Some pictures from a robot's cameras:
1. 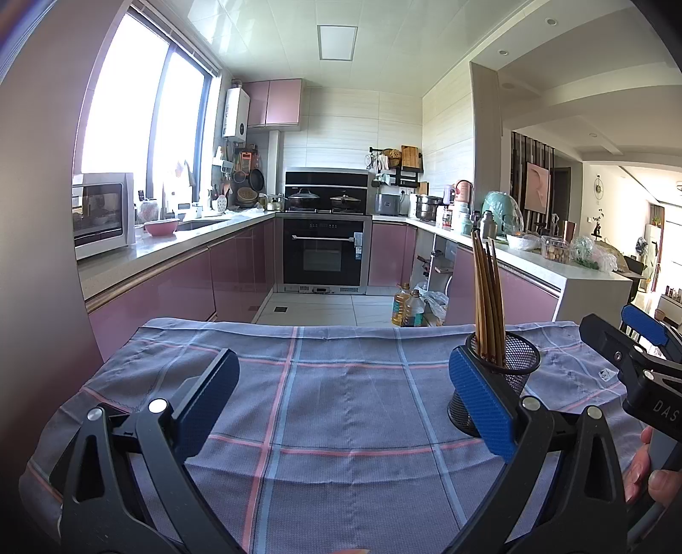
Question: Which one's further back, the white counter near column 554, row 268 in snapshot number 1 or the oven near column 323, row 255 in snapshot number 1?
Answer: Looks like the oven.

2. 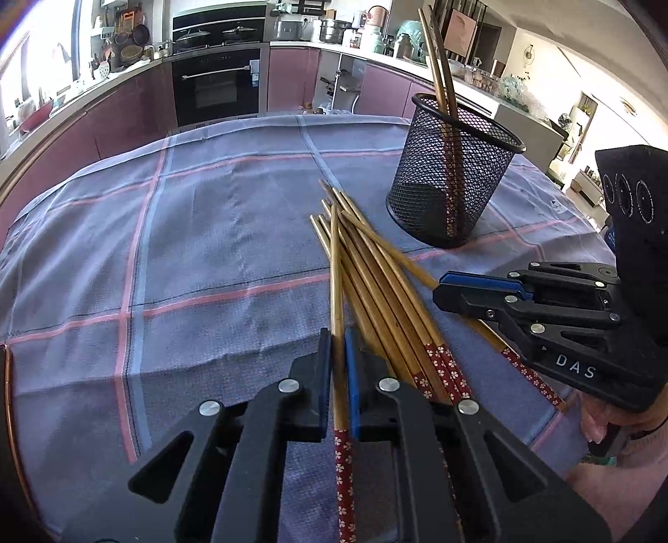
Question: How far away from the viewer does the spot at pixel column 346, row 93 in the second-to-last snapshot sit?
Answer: Depth: 2.52m.

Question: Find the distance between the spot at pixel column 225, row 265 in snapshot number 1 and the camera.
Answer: Looks like 1.26m.

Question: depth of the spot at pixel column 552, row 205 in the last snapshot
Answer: Somewhere near 0.30m.

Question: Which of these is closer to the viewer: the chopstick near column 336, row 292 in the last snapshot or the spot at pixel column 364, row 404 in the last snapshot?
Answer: Looks like the spot at pixel column 364, row 404 in the last snapshot.

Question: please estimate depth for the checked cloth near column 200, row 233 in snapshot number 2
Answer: It's 0.16m away.

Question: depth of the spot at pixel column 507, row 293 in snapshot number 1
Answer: The spot at pixel column 507, row 293 in snapshot number 1 sits about 0.90m away.

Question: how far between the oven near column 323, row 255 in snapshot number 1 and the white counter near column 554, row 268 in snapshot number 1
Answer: ~2.02m

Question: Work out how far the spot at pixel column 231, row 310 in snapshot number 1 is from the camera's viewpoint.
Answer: Estimated at 1.35m.

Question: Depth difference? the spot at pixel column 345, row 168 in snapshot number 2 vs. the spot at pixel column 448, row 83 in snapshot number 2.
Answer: 0.09m farther.

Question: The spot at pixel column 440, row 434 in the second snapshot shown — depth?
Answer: Estimated at 0.06m.

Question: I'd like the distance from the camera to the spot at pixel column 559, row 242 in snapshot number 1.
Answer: 0.83m.

